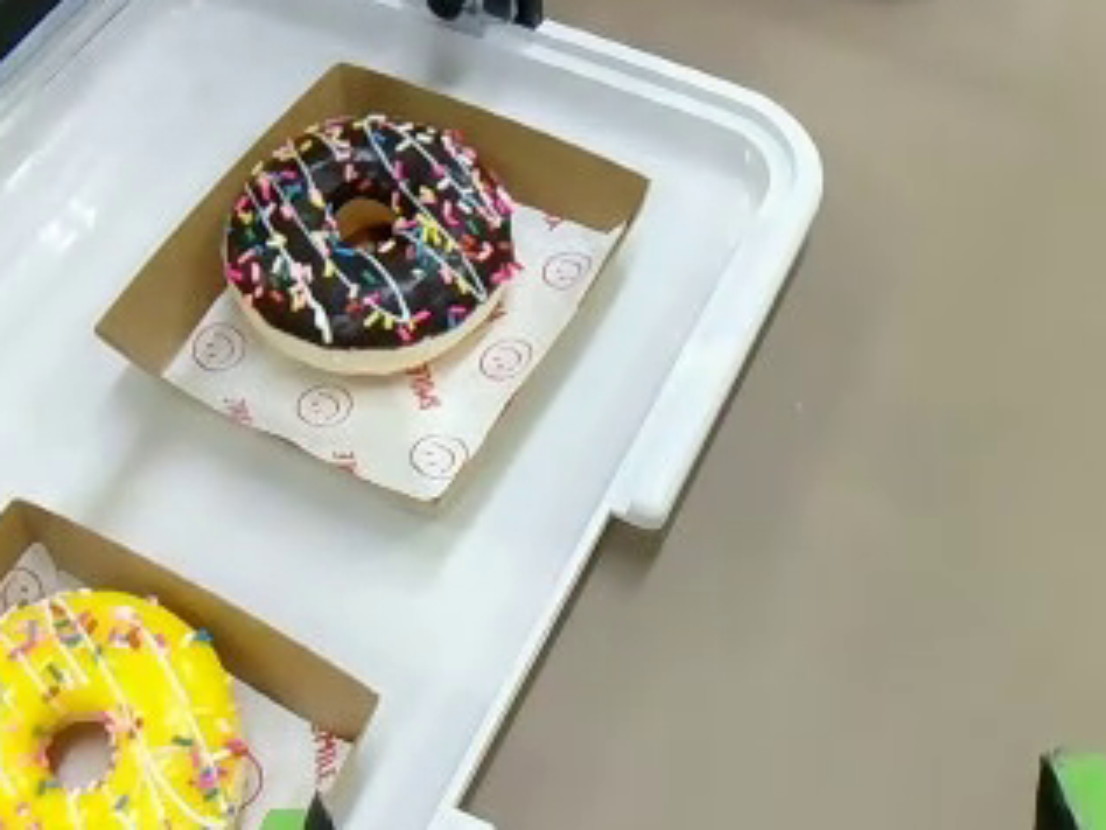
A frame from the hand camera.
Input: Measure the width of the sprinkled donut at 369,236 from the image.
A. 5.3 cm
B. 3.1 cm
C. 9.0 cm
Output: C
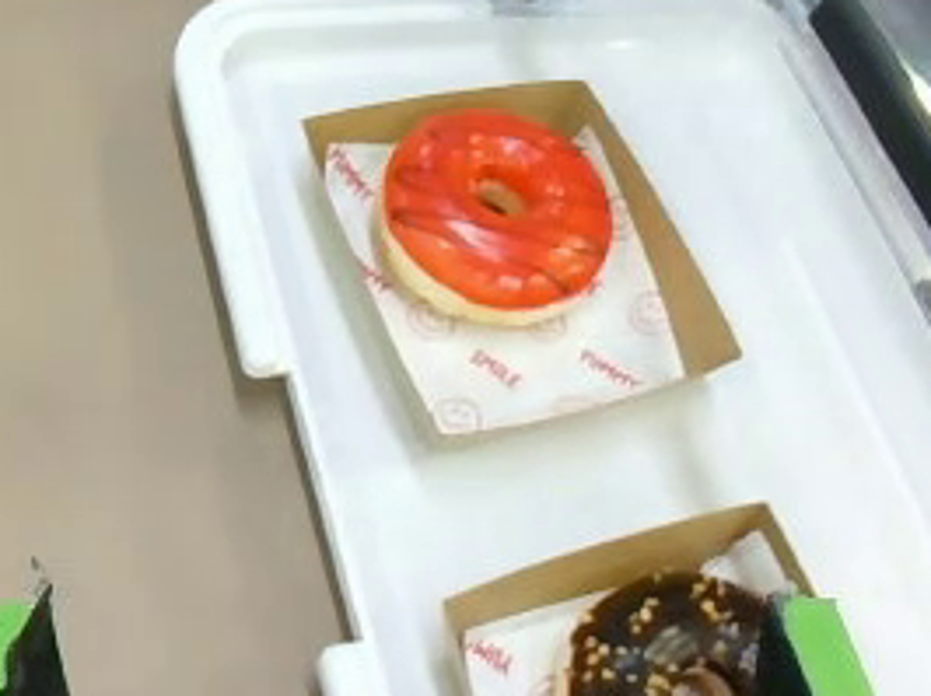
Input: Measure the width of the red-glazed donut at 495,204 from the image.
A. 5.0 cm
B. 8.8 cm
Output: B
